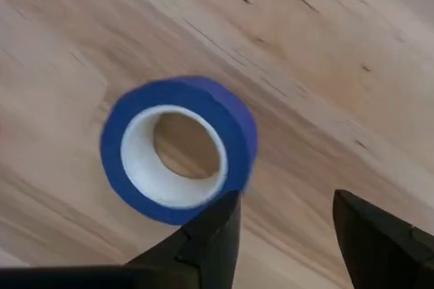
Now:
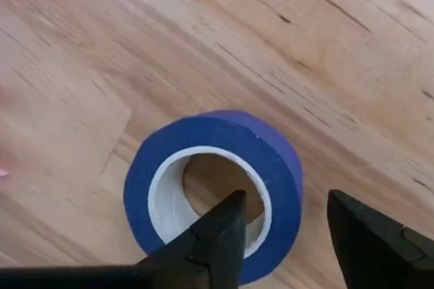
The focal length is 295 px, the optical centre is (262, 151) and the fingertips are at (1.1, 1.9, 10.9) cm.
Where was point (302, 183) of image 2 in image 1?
[257, 142]
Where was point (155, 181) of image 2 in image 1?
[126, 135]
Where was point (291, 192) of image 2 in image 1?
[243, 148]
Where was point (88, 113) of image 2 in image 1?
[67, 82]
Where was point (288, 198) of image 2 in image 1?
[241, 153]
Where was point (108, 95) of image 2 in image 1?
[85, 65]
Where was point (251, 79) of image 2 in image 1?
[216, 52]
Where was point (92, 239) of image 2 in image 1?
[76, 197]
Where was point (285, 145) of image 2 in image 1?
[242, 109]
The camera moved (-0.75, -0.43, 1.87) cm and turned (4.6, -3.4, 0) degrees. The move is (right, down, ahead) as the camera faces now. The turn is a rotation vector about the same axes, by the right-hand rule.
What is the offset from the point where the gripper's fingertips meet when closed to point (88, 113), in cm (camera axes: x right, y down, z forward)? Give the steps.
Same point in image 1: (67, 82)
Lens distortion: small
Without the rotation = (67, 82) rotated by (-4.6, 3.4, 0) degrees = (94, 109)
Shift in x = 94 − 88 = 6 px, too small to triangulate
Depth by eye ≈ 12.2 cm
Right of the camera = (x − centre x) × depth ÷ focal length = (88 − 262) × 12.2 ÷ 295 = -7.2 cm
Down from the camera = (y − centre y) × depth ÷ focal length = (113 − 151) × 12.2 ÷ 295 = -1.6 cm
Offset = (right, down, depth) − fingertips = (-7.2, -1.6, 12.2) − (1.1, 1.9, 10.9) = (-8.3, -3.5, 1.3) cm
Is that point where the fingertips would close? no
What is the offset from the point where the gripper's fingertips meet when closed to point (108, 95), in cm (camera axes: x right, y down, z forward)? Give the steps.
Same point in image 1: (85, 65)
Lens distortion: small
Without the rotation = (85, 65) rotated by (-4.6, 3.4, 0) degrees = (111, 92)
Shift in x = 111 − 108 = 3 px, too small to triangulate
Depth by eye ≈ 11.9 cm
Right of the camera = (x − centre x) × depth ÷ focal length = (108 − 262) × 11.9 ÷ 295 = -6.2 cm
Down from the camera = (y − centre y) × depth ÷ focal length = (95 − 151) × 11.9 ÷ 295 = -2.3 cm
Offset = (right, down, depth) − fingertips = (-6.2, -2.3, 11.9) − (1.1, 1.9, 10.9) = (-7.3, -4.2, 1.0) cm
Is that point where the fingertips would close? no
